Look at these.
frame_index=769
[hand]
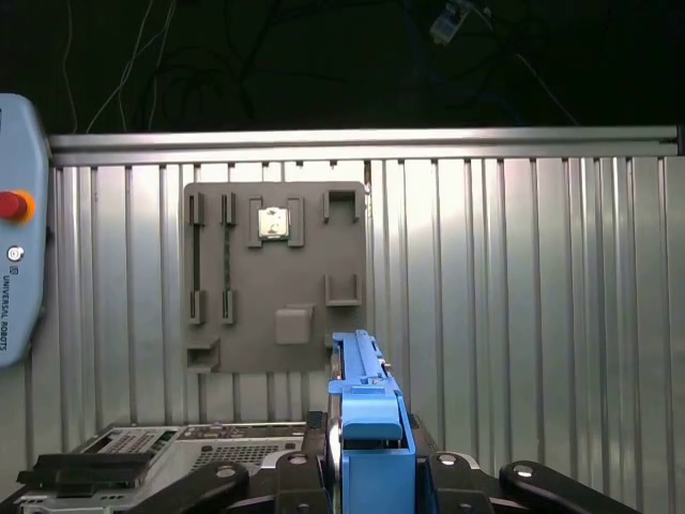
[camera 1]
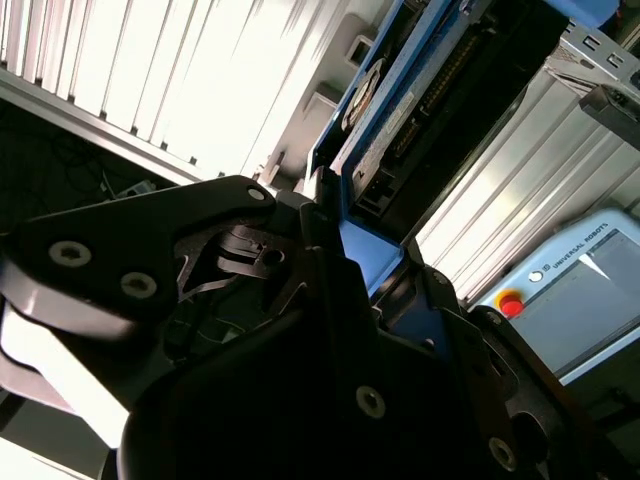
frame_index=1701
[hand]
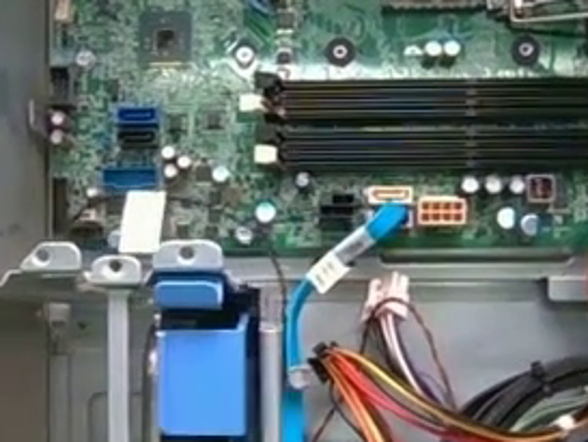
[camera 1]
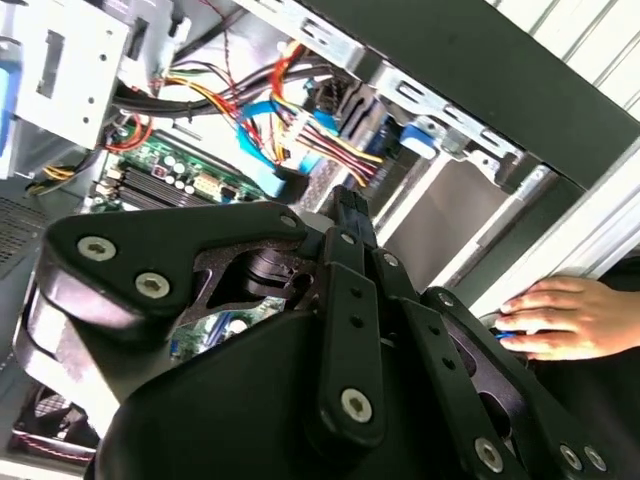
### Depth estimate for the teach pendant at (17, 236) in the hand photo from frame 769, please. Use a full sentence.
Along the camera's viewing axis, the teach pendant at (17, 236) in the hand photo from frame 769 is 44.8cm out.

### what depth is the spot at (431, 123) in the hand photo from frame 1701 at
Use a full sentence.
From where the picture was taken, the spot at (431, 123) in the hand photo from frame 1701 is about 35.7cm away.

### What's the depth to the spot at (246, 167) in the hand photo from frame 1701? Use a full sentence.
From where the picture was taken, the spot at (246, 167) in the hand photo from frame 1701 is about 35.9cm away.

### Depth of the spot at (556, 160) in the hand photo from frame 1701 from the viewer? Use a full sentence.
The spot at (556, 160) in the hand photo from frame 1701 appears at a camera distance of 35.3cm.

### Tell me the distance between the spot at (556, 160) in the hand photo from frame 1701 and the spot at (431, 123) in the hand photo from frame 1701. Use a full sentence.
Measured point to point, the spot at (556, 160) in the hand photo from frame 1701 and the spot at (431, 123) in the hand photo from frame 1701 are 5.2cm apart.

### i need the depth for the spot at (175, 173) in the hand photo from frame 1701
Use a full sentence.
The distance from the camera to the spot at (175, 173) in the hand photo from frame 1701 comes out to 35.2cm.

